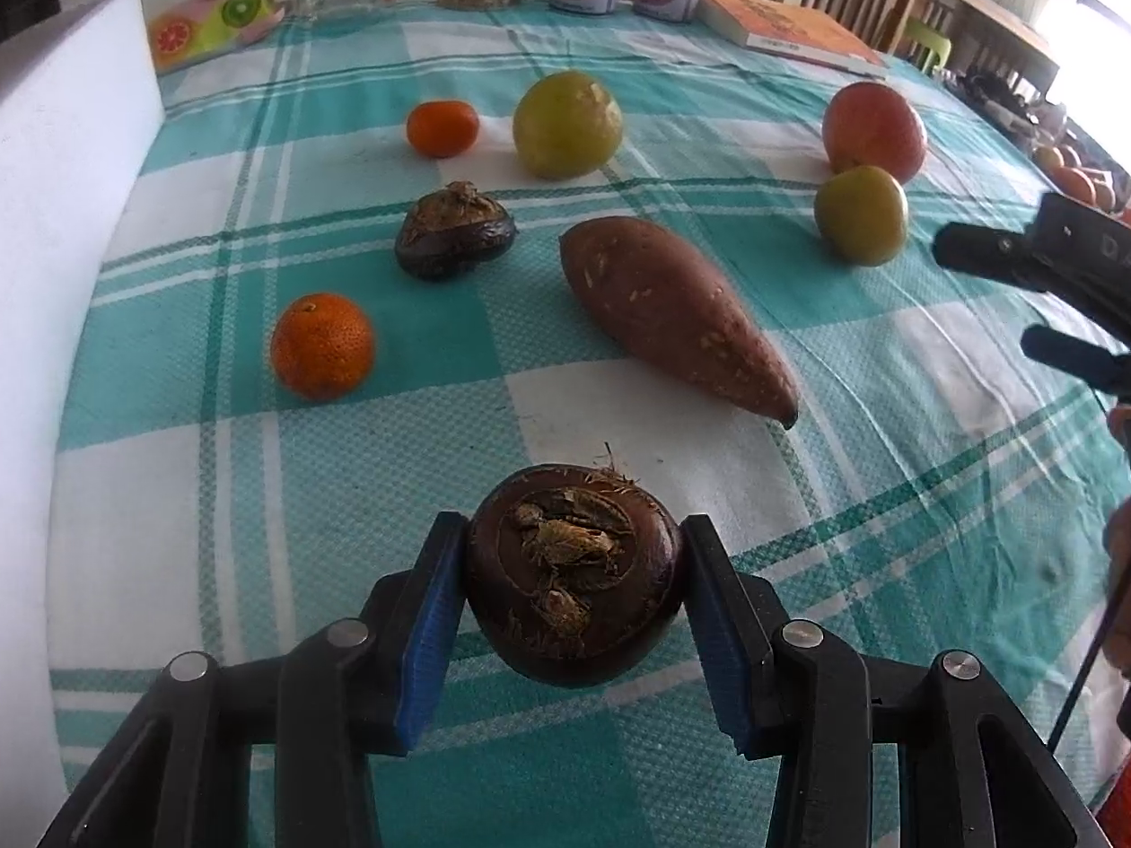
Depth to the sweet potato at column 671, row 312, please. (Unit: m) 0.162m
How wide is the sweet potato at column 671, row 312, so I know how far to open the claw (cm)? 3.7cm
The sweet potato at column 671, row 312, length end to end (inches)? 3.7in
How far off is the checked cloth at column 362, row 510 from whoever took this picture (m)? 0.142m
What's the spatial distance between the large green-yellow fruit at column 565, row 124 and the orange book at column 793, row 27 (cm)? 42.1cm
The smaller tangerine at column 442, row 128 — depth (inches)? 9.1in
